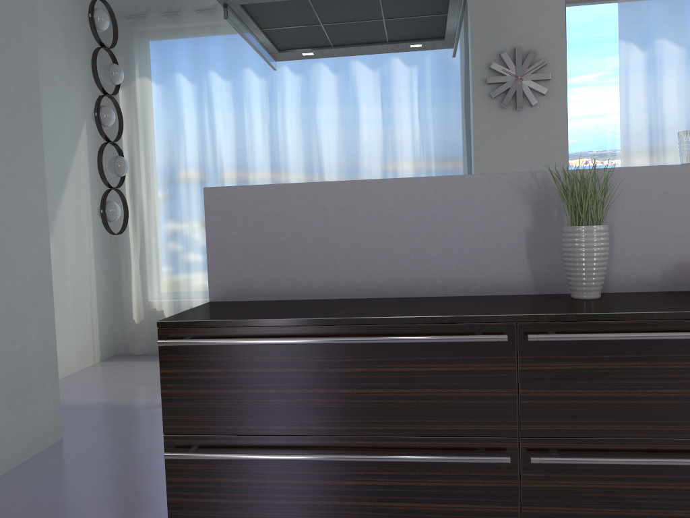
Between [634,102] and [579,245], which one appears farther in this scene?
[634,102]

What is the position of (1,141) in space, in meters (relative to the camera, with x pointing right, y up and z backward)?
(-1.69, 0.58, -2.94)

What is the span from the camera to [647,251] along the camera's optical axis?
2.13 m

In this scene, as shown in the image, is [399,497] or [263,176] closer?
[399,497]

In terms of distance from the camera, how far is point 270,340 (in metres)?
1.78

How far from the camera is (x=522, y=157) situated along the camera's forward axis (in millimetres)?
4927

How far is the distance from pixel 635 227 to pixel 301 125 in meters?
3.53

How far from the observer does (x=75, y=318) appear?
500cm

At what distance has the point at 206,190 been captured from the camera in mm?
2319

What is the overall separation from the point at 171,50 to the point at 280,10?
10.6 feet

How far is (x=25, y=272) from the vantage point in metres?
3.09

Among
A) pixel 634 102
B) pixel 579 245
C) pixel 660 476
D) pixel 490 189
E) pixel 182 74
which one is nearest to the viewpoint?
pixel 660 476

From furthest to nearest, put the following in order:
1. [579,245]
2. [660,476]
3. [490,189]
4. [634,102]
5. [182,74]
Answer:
[182,74] → [634,102] → [490,189] → [579,245] → [660,476]

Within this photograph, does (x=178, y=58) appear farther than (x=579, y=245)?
Yes

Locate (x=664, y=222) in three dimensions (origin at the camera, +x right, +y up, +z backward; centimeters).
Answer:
(113, 13, -211)

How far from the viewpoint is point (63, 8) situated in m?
4.97

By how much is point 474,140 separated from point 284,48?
2.37m

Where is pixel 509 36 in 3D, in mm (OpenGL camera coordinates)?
(1346, 1820, -4884)

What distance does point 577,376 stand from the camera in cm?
172

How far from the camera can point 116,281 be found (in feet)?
18.4

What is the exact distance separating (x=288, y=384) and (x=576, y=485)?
90 centimetres

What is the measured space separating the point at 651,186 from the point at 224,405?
64.7 inches

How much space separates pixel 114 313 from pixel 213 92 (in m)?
2.26
